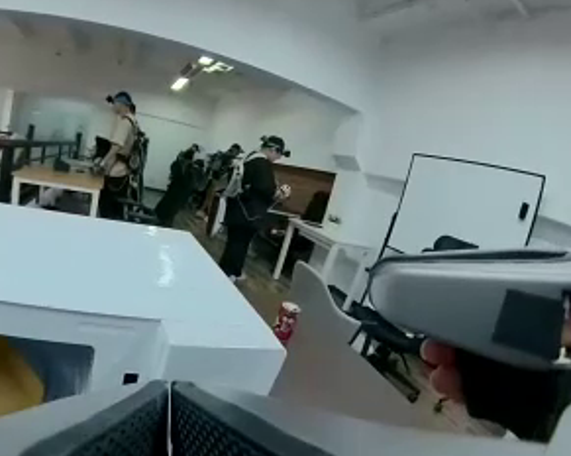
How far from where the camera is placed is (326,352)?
76.6 cm

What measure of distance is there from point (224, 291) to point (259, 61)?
114.63 inches

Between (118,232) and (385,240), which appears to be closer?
(118,232)

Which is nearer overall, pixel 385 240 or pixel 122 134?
pixel 122 134

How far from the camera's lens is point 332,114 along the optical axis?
382.1 centimetres

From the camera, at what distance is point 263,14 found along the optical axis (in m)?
2.597

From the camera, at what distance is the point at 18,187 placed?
1.641 meters

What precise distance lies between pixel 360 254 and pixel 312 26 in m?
2.412

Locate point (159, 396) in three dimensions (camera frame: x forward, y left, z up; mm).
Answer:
(90, 40, -61)

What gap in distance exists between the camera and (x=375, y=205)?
10.963 ft

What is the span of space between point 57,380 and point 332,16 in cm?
380.7

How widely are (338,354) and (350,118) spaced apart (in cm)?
326.2

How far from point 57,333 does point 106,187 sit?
2.855 m

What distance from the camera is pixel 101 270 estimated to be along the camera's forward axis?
0.739 feet

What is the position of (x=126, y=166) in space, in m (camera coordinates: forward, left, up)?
(2.642, 1.554, 0.653)

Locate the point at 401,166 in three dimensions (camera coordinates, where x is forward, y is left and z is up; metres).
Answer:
(3.109, -1.180, 0.607)

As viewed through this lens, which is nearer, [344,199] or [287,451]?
[287,451]

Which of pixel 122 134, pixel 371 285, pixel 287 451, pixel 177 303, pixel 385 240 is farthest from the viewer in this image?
pixel 385 240

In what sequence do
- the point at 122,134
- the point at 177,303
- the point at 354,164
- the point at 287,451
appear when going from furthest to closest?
the point at 354,164 → the point at 122,134 → the point at 177,303 → the point at 287,451

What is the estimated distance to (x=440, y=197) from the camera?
2.678 meters

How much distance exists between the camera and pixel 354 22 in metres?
3.189

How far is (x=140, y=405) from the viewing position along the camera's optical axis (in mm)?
78
